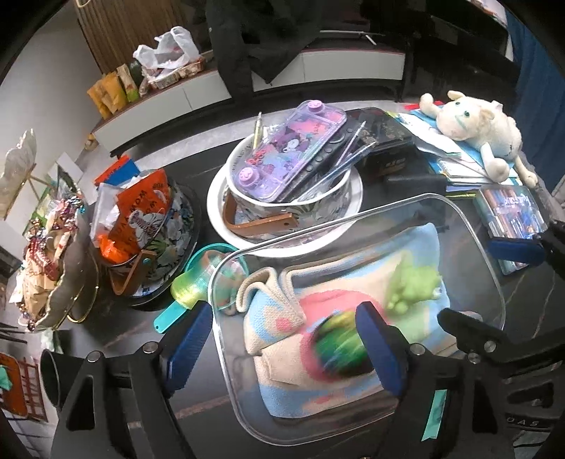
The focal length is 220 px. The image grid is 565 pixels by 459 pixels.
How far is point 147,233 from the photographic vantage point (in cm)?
20.8

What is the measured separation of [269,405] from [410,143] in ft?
1.146

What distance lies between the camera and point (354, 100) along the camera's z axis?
3.605 ft

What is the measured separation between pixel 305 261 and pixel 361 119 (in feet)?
0.751

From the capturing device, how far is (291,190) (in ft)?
0.708

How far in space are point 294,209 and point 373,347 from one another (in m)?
0.153

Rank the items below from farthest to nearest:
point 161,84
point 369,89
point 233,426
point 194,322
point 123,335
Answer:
point 369,89 > point 161,84 > point 123,335 > point 233,426 > point 194,322

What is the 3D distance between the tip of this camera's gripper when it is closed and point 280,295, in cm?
4.5

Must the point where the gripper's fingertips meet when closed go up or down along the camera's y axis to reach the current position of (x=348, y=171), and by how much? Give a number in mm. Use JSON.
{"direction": "up", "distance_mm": 114}

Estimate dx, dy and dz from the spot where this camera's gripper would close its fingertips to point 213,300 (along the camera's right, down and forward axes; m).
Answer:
(-0.051, 0.006, 0.022)

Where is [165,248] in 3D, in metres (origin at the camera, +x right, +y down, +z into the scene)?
(-0.137, 0.004, 0.228)

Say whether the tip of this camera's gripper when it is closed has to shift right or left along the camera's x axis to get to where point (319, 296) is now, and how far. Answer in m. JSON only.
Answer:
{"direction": "right", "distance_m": 0.039}

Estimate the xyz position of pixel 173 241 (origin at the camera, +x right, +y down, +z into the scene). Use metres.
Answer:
(-0.130, -0.005, 0.237)

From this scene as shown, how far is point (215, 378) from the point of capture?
204mm

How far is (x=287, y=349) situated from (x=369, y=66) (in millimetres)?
1418

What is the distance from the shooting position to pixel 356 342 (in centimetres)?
16.7

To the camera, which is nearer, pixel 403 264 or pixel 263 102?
pixel 403 264

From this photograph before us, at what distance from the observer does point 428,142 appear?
24.9 cm

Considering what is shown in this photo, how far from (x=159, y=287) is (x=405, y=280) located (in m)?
0.288

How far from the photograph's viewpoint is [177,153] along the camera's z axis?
1.064 meters

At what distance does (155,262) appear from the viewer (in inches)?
8.98

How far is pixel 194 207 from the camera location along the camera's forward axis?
0.287m

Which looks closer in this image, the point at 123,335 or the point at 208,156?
the point at 123,335

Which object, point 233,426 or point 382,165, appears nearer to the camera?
point 233,426

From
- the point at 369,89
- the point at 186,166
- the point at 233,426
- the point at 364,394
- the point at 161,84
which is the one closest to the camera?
the point at 364,394

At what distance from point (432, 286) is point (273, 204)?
0.579 feet

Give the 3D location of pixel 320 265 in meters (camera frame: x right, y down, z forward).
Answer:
(0.036, 0.019, 0.205)
